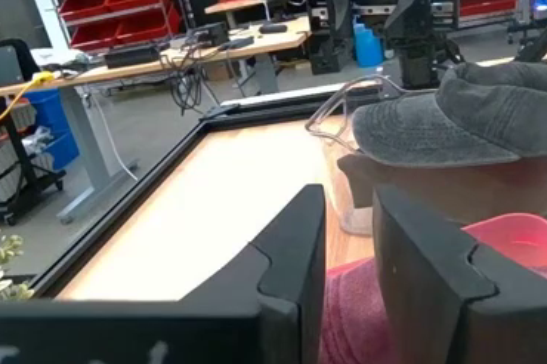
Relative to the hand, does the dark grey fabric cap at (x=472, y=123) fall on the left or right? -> Right, as far as I can tell.
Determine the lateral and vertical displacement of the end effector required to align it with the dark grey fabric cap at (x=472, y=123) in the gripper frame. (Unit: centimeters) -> The gripper should go 11.6 centimeters right and 6.9 centimeters down.
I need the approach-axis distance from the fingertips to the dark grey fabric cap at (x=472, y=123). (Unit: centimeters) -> About 25.2 centimeters along the axis.
